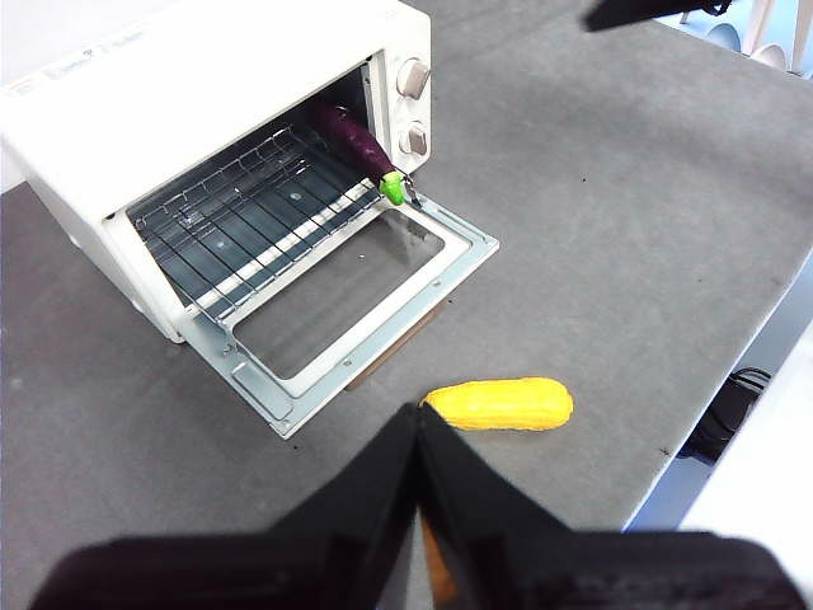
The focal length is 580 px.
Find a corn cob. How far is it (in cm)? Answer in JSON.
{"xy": [498, 404], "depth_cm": 49.6}
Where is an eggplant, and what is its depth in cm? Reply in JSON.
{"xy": [358, 149], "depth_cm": 58.1}
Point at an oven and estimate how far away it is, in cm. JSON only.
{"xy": [192, 89], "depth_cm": 49.0}
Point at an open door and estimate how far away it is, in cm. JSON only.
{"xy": [344, 306], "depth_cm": 60.9}
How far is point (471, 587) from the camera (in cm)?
7.0
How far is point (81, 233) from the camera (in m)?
0.508
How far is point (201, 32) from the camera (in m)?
0.539
